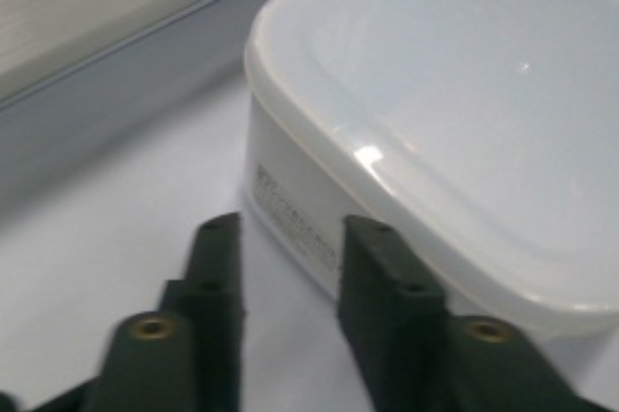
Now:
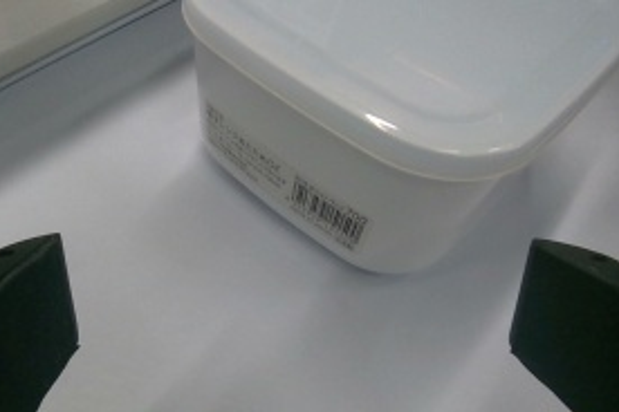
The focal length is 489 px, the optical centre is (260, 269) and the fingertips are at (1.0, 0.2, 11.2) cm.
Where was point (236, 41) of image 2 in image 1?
[309, 121]
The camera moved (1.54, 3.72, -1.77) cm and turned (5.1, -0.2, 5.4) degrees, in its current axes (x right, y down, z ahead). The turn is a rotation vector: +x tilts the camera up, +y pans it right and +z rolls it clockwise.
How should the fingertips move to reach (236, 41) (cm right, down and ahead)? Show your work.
In image 1: (309, 121)
Lens distortion: small
With the camera's turn undone = (309, 121) rotated by (-5.1, 0.2, -5.4) degrees = (298, 163)
Disparity in y = 163 − 41 = 122 px
Pixels from centre = 163 − 269 = -106 px
Depth = (focal length × move down − pixels from centre × move ahead) / disparity = (489 × 3.72 − (-106) × (-1.77)) / 122 = (1819.08 − 187.62) / 122 = 1631.46 / 122 = 13.4 cm
Right of the camera = (x − centre x) × depth / focal length = (236 − 260) × 13.4 / 489 = -0.7 cm
Down from the camera = (y − centre y) × depth / focal length = (41 − 269) × 13.4 / 489 = -6.2 cm
From the fingertips = (right, down, depth) − fingertips = (-0.7, -6.2, 13.4) − (1.0, 0.2, 11.2) = (-1.7, -6.4, 2.2) cm
Is that point where the fingertips would close? no
